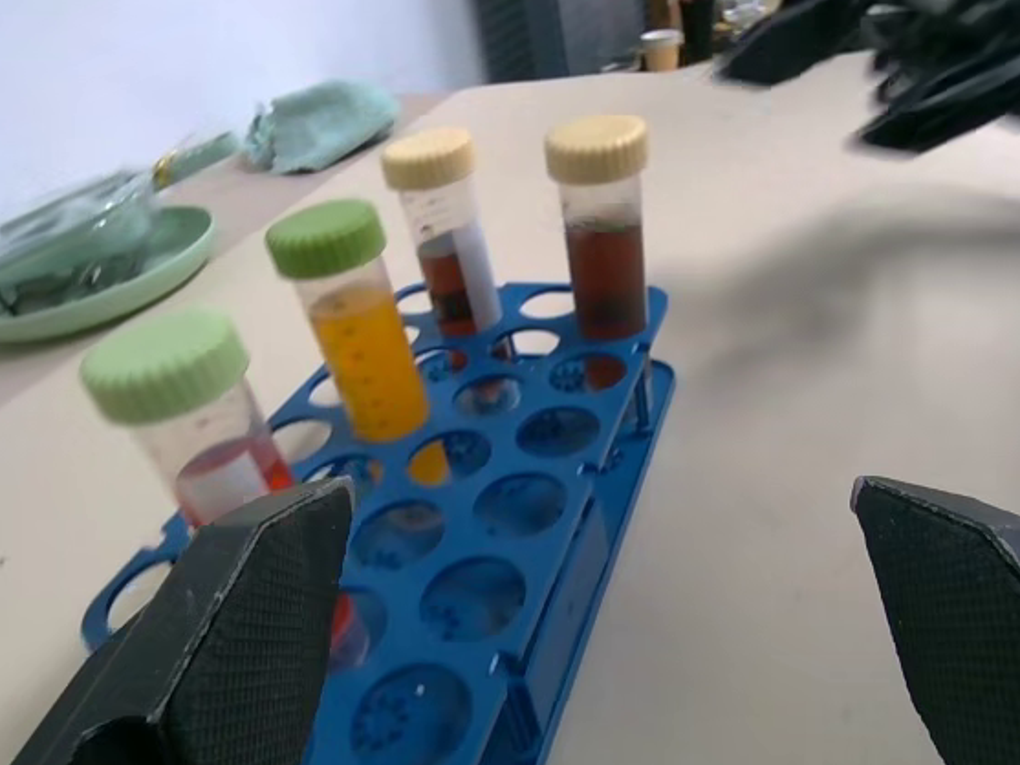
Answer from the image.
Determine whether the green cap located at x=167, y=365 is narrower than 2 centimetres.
No.
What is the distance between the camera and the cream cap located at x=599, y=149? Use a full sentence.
Measured from the camera, the cream cap located at x=599, y=149 is 22.3 centimetres away.
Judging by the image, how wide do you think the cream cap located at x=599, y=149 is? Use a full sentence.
The breadth of the cream cap located at x=599, y=149 is about 3.2 centimetres.
